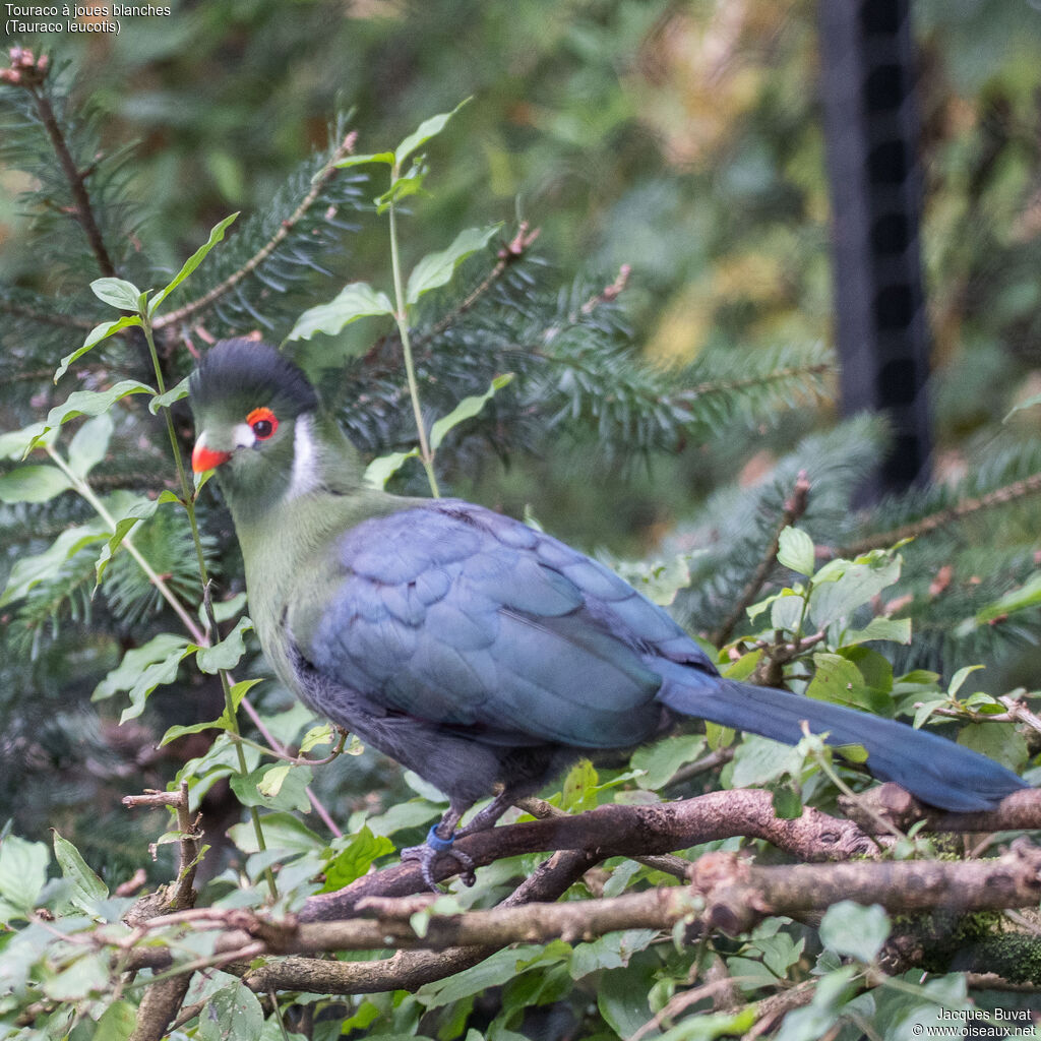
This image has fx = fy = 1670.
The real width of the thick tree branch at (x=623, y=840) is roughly 2.0 centimeters.
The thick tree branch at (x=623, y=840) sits 71.7 centimeters from the camera.
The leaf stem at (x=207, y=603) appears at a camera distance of 72.7 centimeters.
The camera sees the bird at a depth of 78.2 centimeters.
